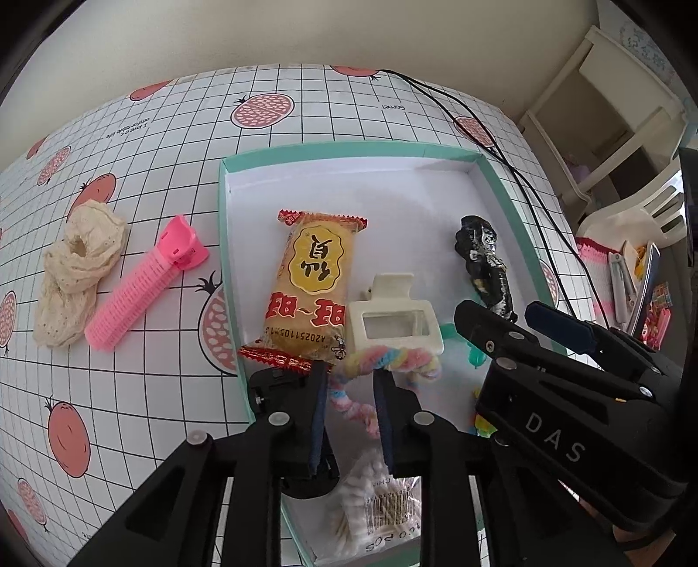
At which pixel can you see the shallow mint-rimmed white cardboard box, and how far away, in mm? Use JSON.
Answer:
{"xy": [225, 227], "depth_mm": 146}

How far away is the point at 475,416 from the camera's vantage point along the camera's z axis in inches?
6.55

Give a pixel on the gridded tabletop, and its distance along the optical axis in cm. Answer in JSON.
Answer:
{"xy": [306, 109], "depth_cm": 22.4}

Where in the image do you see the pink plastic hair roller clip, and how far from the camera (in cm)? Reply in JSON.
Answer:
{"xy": [144, 288], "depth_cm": 13.0}

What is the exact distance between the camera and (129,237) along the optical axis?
0.16 metres

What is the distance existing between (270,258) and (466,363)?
0.15 m

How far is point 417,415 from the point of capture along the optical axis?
78mm

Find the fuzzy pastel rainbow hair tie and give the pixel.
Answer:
(384, 362)

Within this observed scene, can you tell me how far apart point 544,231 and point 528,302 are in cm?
11.4

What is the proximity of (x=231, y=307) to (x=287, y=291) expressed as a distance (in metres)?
0.03

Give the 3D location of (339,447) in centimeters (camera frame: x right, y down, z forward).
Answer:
(-0.5, 8.9, 14.5)

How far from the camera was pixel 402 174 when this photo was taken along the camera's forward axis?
0.21 meters

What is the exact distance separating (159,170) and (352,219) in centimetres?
18.6

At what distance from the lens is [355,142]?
17.9 centimetres

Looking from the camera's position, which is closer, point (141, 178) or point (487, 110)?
point (141, 178)

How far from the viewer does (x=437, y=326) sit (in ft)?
0.48

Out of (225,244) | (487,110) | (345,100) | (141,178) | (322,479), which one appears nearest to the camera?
(322,479)

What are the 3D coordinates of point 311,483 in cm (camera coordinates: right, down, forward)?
(-1.9, 9.5, 11.5)

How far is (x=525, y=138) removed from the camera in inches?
14.88

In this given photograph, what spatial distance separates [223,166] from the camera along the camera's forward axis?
0.15 m

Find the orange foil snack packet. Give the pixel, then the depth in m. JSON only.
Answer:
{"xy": [312, 284], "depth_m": 0.137}

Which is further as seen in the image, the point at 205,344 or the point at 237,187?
the point at 237,187
